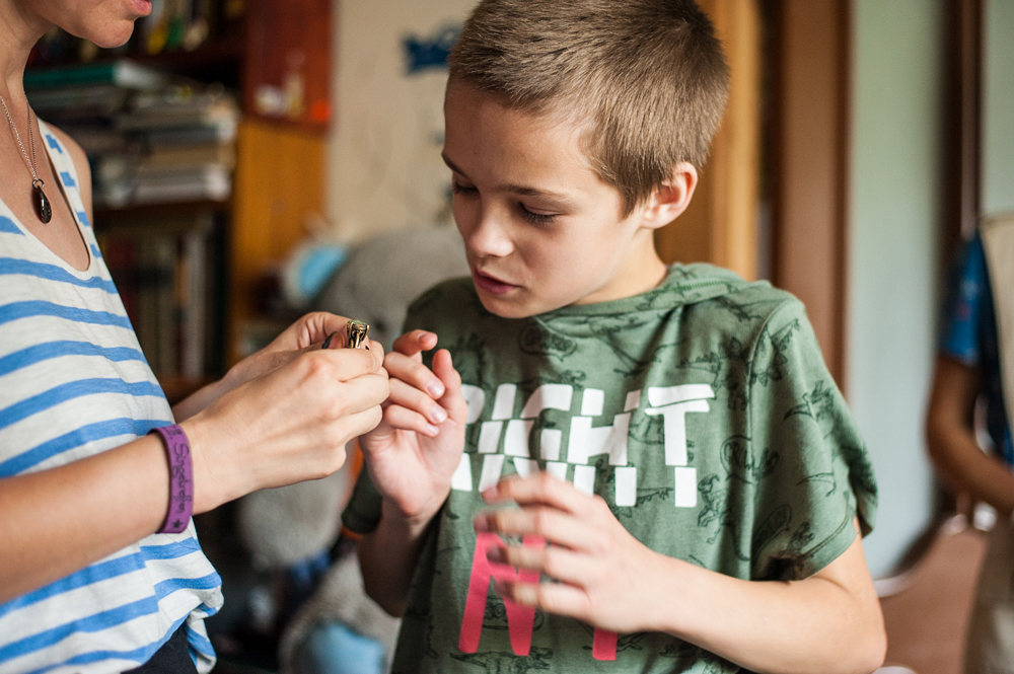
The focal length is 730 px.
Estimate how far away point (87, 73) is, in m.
1.92
